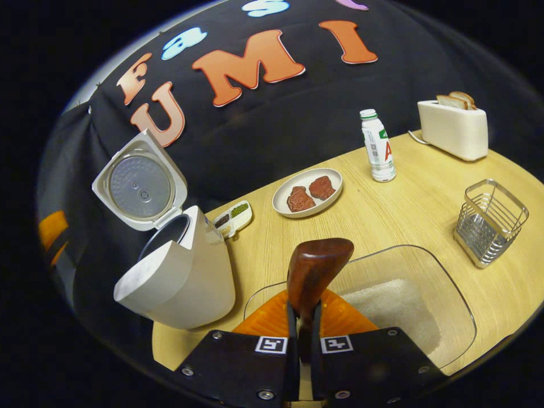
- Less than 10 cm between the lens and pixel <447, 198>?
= No
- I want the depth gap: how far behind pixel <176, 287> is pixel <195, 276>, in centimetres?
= 3
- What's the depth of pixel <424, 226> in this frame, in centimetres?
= 23
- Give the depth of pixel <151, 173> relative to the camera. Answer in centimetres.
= 36
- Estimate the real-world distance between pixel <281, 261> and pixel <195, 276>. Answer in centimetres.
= 18
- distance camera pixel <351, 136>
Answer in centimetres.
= 62
